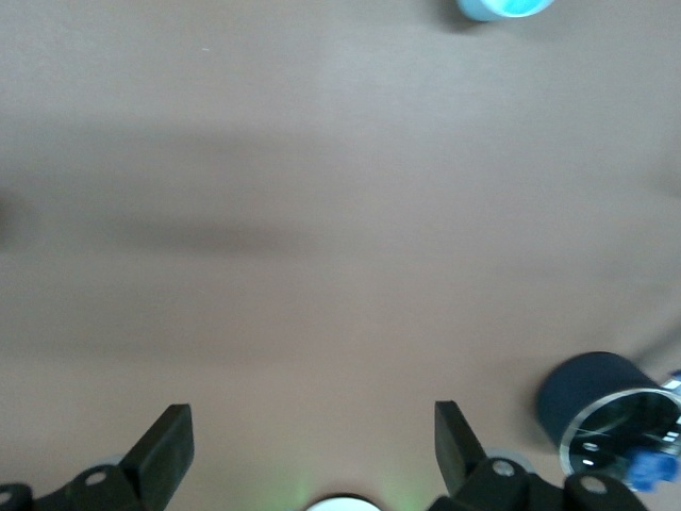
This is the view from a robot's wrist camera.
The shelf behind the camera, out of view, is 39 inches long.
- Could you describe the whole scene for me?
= A plain, pale greyish-beige surface fills most of the view, with soft shadows across it. Two black gripper fingers reach in from the bottom, and a dark cylindrical container with a shiny rim lies on the right near something bright blue. Part of a light blue, cup-like object shows at the top, and a white rounded shape peeks in at the bottom.
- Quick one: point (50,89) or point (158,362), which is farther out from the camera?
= point (158,362)
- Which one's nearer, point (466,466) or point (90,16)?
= point (466,466)
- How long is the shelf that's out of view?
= 39 inches
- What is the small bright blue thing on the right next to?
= It is at the open end of the dark, round container with the shiny rim.
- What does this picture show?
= It shows a robot gripper's view of a mostly bare, pale surface with a dark round container and a light blue cup-like object near the edges.
